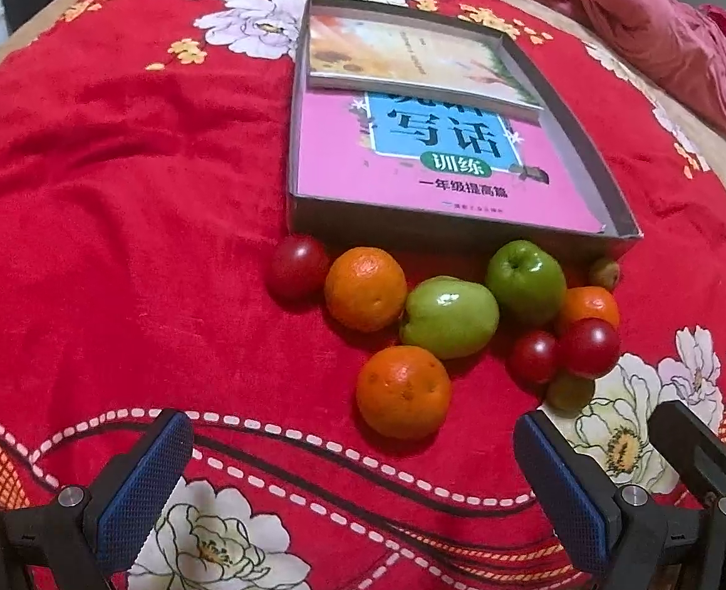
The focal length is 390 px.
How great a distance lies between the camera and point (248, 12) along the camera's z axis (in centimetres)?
30.7

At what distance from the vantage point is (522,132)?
0.284 meters

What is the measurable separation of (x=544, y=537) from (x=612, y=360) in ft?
0.315

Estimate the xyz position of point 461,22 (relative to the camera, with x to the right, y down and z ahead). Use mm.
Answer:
(110, -301, 339)

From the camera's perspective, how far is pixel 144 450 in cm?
8.0

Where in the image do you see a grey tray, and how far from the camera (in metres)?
(459, 233), 0.190 metres

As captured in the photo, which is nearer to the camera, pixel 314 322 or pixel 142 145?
pixel 314 322

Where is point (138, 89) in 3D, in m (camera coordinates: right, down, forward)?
(-0.168, -0.156, 0.226)

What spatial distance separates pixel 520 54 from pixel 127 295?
0.413 meters

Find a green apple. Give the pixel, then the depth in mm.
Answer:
(450,316), 167 mm

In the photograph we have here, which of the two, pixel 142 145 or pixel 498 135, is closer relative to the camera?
pixel 142 145

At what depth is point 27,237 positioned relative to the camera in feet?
0.533

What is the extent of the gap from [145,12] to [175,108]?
21.6cm

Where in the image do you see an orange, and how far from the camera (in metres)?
[404,391], 0.146 metres

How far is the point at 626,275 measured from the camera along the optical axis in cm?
23.0

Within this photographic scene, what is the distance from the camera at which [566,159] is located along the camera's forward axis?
0.276m

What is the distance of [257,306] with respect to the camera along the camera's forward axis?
172 mm

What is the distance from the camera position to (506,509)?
0.154m

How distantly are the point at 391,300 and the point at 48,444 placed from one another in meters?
0.176

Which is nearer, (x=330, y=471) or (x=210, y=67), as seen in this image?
(x=330, y=471)
